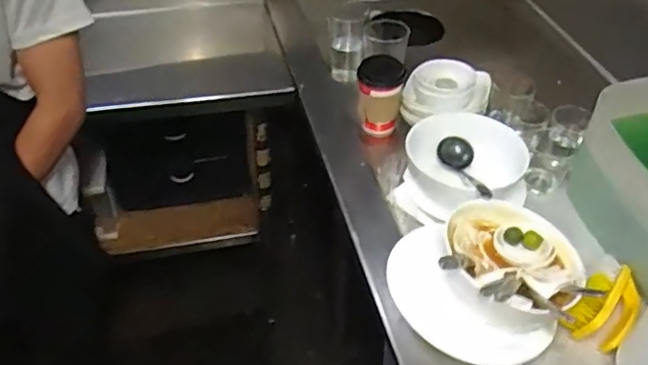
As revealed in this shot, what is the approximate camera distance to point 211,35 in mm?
1886

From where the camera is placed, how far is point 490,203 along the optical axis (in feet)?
2.64

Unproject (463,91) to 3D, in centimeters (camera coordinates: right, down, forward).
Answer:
(26.3, -17.2, 107.6)

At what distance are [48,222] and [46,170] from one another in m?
0.54

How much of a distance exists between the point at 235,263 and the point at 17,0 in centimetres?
118.1

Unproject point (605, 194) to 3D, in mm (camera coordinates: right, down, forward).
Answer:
(419, 18, 846)

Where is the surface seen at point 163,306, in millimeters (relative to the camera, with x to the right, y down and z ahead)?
(-489, 378, 1740)

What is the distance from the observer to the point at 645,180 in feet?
2.56

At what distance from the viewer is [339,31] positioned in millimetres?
1194

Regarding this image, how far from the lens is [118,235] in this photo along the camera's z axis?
1.52m

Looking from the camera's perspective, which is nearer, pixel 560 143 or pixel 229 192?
pixel 560 143

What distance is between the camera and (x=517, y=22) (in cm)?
167.1

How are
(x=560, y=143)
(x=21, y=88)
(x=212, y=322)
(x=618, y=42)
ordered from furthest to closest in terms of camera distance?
1. (x=212, y=322)
2. (x=618, y=42)
3. (x=560, y=143)
4. (x=21, y=88)

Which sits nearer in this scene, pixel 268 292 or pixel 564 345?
pixel 564 345

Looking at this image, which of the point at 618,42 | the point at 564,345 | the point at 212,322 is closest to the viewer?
the point at 564,345

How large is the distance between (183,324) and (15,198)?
666 millimetres

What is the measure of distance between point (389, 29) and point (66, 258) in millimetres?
1015

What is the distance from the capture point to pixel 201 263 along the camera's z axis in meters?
1.79

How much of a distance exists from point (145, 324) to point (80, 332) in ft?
0.60

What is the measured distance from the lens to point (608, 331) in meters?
0.76

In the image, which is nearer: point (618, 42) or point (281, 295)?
point (618, 42)

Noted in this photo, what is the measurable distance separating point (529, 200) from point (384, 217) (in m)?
0.29

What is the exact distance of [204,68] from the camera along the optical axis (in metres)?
1.52
